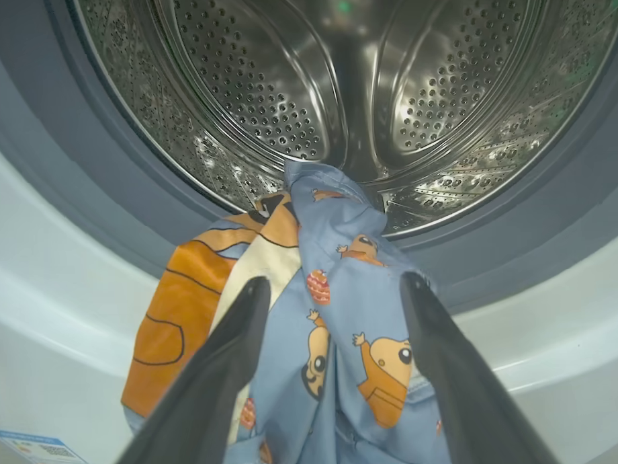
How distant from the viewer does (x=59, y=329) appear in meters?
0.184

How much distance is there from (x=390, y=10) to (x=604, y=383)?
372 mm

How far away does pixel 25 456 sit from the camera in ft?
0.955

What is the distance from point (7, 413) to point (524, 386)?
1.118ft

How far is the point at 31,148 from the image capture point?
0.132 m

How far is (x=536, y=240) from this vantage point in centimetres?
15.0

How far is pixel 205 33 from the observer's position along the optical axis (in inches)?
14.73

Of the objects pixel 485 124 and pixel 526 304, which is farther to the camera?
pixel 485 124

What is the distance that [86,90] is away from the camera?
167mm

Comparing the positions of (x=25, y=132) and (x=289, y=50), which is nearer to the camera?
(x=25, y=132)

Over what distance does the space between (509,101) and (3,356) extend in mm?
508

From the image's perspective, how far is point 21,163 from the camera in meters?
0.136

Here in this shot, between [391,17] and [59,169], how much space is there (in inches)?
13.32

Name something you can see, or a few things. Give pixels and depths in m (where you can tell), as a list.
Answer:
- steel drum (344, 90): 0.389 m
- grey-blue seal ring (592, 177)

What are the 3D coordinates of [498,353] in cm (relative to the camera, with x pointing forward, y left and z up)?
(19.4, -11.6, -7.5)

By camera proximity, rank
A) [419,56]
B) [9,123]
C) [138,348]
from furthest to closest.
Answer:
1. [419,56]
2. [138,348]
3. [9,123]

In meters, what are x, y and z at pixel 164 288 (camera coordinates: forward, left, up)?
(0.164, 0.068, -0.026)

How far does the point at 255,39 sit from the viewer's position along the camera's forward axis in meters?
0.369
